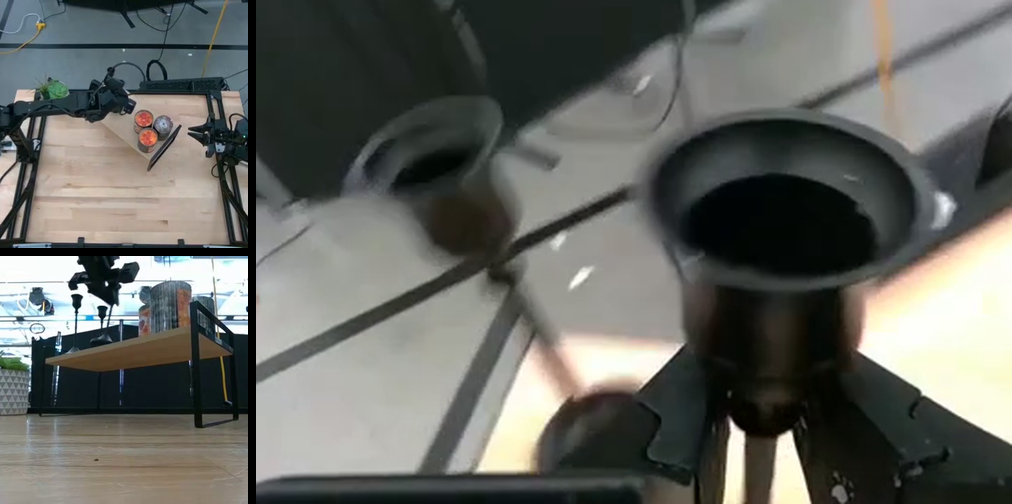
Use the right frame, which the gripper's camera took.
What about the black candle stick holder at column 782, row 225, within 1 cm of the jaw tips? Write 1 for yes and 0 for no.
0

